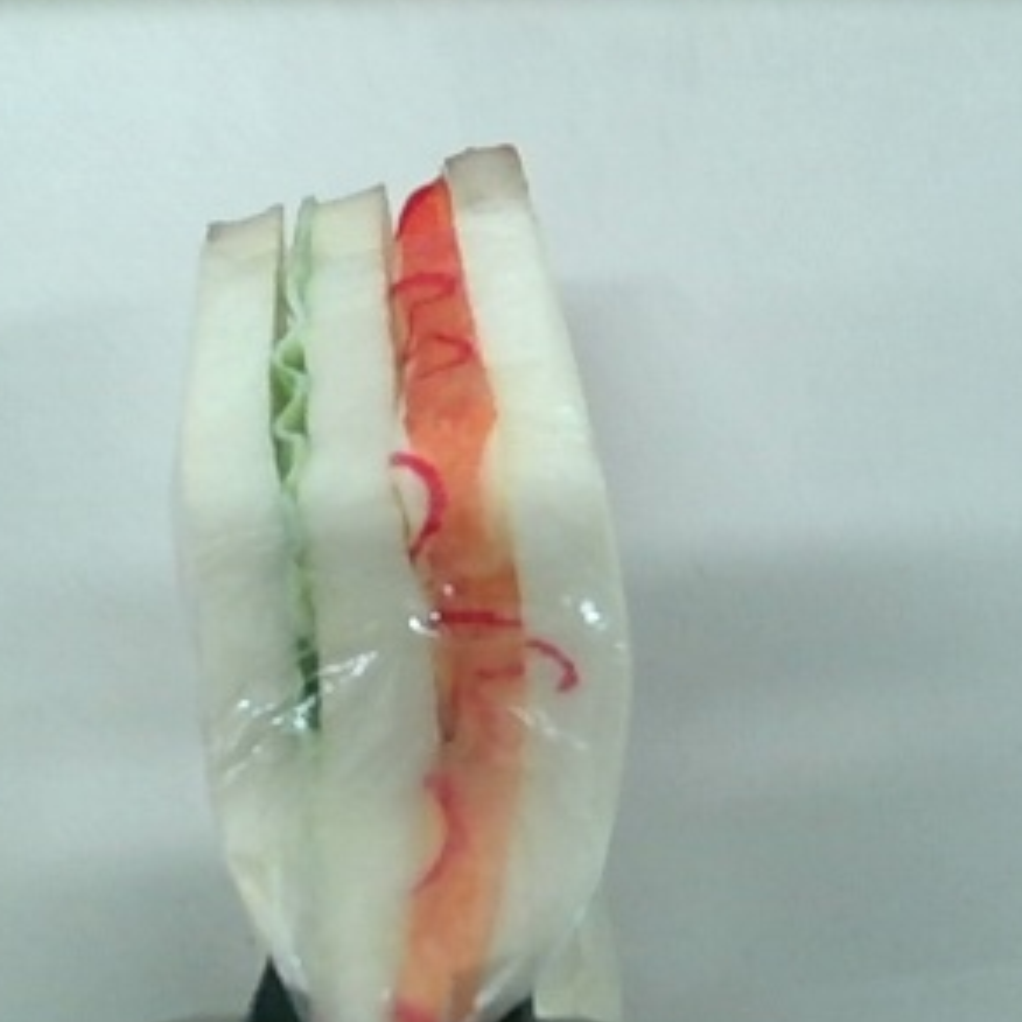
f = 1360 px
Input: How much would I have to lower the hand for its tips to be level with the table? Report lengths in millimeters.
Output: ~128 millimetres
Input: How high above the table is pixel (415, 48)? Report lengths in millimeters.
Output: ~0 millimetres
